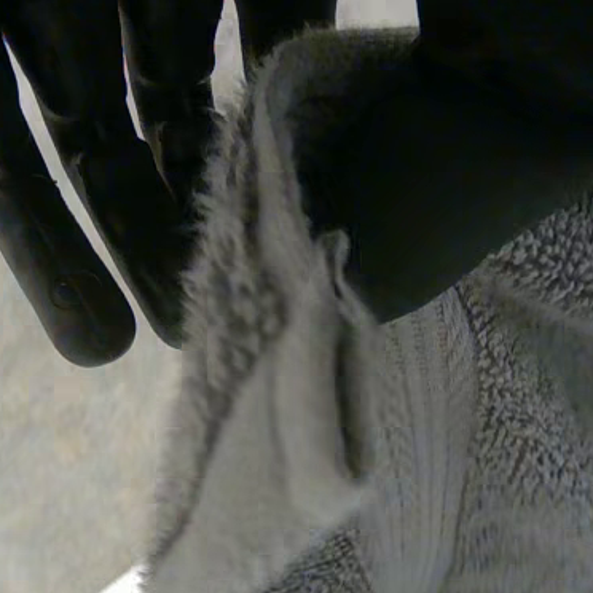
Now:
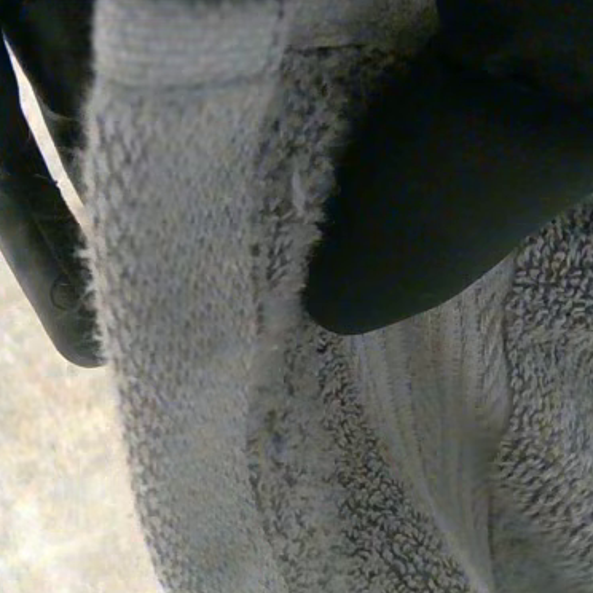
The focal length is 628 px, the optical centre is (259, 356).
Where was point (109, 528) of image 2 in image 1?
[46, 494]
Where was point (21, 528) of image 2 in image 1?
out of view
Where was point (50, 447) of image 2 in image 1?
out of view
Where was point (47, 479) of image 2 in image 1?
out of view
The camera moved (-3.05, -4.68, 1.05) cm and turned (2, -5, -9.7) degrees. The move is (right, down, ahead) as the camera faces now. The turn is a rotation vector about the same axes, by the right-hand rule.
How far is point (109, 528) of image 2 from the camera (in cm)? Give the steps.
Same point in image 1: (46, 494)
Lens distortion: small
With the camera's turn undone = (46, 494) rotated by (-2, 5, 9.7) degrees = (83, 480)
Parallax in y = 480 - 528 = -48 px
Pixels from centre = 480 - 356 = 124 px
Depth = (focal length × move down - pixels from centre × move ahead) / parallax = (628 × (-4.68) - 124 × 1.05) / (-48) = (-2939.04 - 130.2) / (-48) = -3069.24 / (-48) = 63.9 cm
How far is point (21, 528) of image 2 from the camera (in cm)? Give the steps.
Same point in image 1: out of view, so can't triangulate
Depth ≈ 62.5 cm
